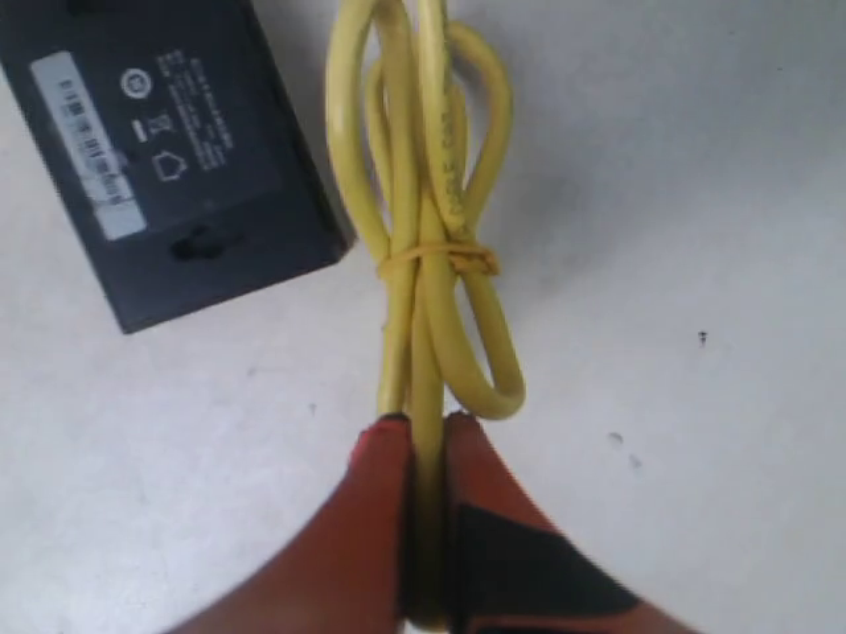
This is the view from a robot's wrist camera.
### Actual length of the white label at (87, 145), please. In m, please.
Approximately 0.040m

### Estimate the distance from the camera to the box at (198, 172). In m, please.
Approximately 0.141m

